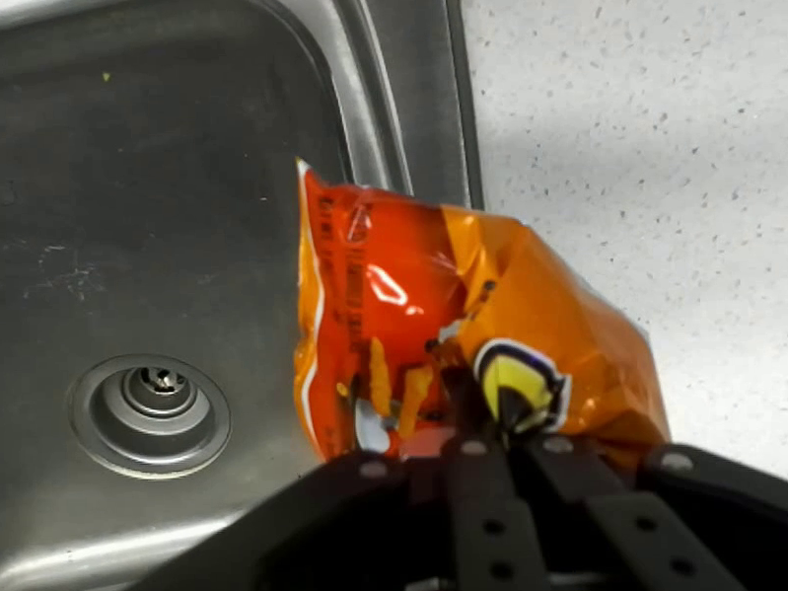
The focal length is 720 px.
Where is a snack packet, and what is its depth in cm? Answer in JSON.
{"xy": [474, 317], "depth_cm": 14.7}
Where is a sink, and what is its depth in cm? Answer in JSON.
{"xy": [425, 100], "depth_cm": 27.1}
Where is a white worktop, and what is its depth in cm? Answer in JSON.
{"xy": [771, 286], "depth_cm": 33.5}
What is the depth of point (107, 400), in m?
0.536
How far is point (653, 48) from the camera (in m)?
0.270
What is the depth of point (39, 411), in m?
0.512
